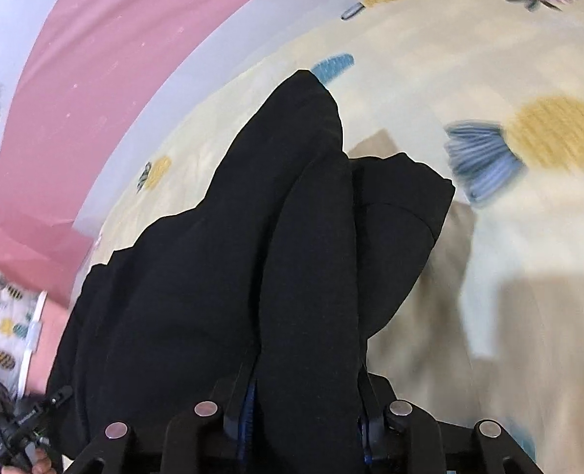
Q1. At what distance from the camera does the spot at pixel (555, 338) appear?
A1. Around 0.120 m.

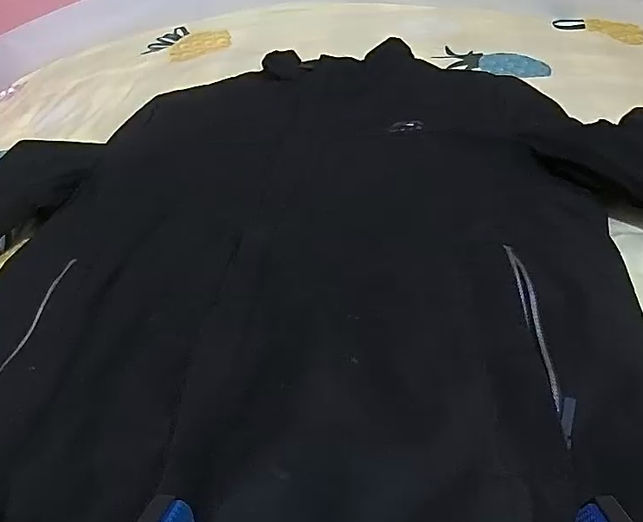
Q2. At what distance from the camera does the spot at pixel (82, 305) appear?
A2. Around 0.356 m.

